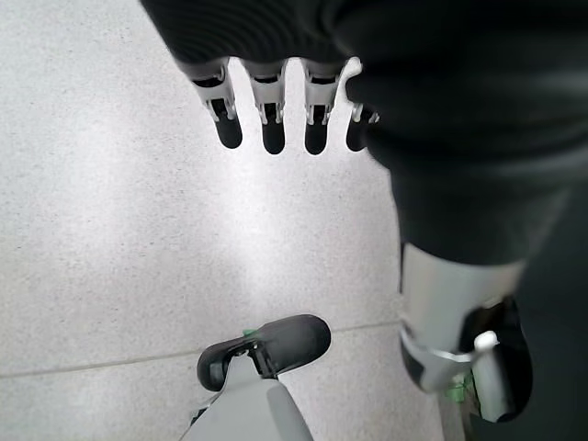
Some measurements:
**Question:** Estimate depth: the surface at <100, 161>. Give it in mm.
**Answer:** approximately 497 millimeters

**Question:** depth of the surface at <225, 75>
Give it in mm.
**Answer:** approximately 118 millimeters

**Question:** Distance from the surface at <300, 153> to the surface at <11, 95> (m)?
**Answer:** approximately 0.520 meters

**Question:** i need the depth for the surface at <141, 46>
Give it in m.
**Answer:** approximately 0.560 meters

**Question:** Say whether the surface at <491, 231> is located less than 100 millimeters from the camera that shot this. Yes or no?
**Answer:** yes

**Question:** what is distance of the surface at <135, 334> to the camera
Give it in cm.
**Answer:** approximately 44.1 centimeters

